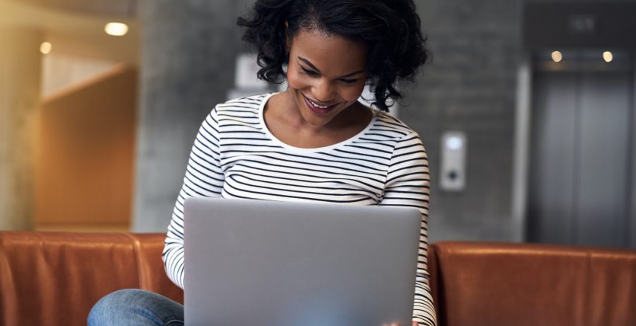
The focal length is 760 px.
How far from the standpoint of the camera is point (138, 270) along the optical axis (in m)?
2.34

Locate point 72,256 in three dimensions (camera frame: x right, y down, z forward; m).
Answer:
(-0.74, 0.28, 2.30)

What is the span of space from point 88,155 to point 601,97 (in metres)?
8.34

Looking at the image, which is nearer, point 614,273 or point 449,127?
point 614,273

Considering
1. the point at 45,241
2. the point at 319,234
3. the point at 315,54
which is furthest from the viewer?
the point at 45,241

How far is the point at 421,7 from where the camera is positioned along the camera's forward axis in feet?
18.1

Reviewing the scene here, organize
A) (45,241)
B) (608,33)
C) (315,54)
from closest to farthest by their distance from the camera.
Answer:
(315,54) < (45,241) < (608,33)

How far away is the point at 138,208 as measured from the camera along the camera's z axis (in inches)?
228

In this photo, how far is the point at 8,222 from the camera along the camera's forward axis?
7885mm

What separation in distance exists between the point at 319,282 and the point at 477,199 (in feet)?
13.8

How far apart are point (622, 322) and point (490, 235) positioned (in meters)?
3.09

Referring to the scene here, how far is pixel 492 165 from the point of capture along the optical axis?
542 centimetres

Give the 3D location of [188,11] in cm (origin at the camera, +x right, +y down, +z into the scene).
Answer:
(-98, -114, 573)

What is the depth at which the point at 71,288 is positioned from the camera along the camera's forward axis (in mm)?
2281

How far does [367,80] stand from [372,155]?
0.19 meters

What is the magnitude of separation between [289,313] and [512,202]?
4.24 meters

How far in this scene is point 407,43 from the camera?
180 centimetres

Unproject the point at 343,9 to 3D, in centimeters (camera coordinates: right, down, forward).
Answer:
(6, -34, 167)

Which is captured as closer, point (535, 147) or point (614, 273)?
point (614, 273)

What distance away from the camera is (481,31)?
5460mm

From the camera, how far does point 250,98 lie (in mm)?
1977

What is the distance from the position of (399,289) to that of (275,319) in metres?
0.24

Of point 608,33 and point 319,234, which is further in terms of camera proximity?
point 608,33
